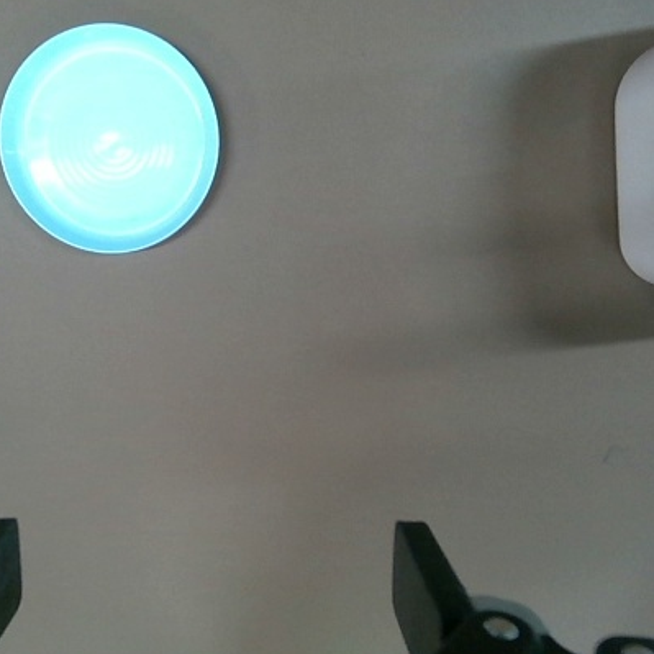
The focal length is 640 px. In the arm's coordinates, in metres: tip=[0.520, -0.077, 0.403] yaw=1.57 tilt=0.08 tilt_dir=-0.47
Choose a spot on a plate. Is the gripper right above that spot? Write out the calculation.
Plate: at (107, 136)
Where the gripper would land: (250, 315)
Offset right in the picture ≈ -0.119 m
Offset up in the picture ≈ 0.155 m
Picture right, in the arm's axes = (cos(yaw), sin(yaw)) = (cos(1.57), sin(1.57)) = (0.001, 1.000)
Picture up, in the arm's axes = (-sin(yaw), cos(yaw)) = (-1.000, 0.001)
Move = offset right × picture right + offset up × picture up = -0.119 × (0.001, 1.000) + 0.155 × (-1.000, 0.001) = (-0.155, -0.119) m
Target = tip + move = (0.520, -0.077) + (-0.155, -0.119) = (0.365, -0.196) m
Length of the move = √((-0.155)² + (-0.119)²) = 0.195 m
Lined up (within 0.02 m)? 0.195 ≥ 0.02, so no
